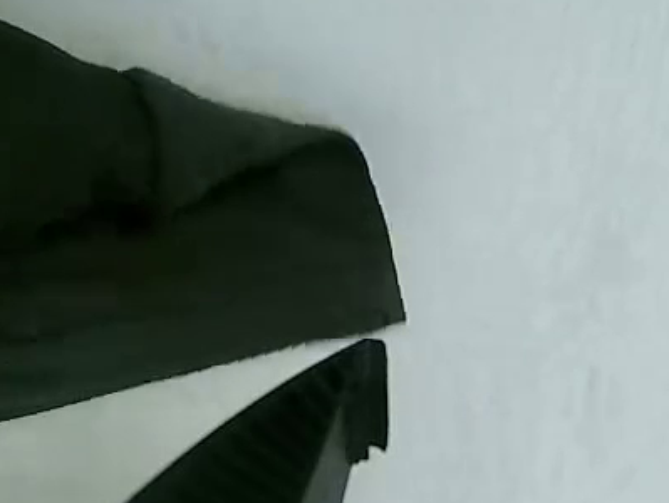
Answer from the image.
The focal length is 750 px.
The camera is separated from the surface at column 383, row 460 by 8.0 inches.
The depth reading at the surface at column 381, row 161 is 8.1 inches.
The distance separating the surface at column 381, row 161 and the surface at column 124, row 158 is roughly 2.5 inches.
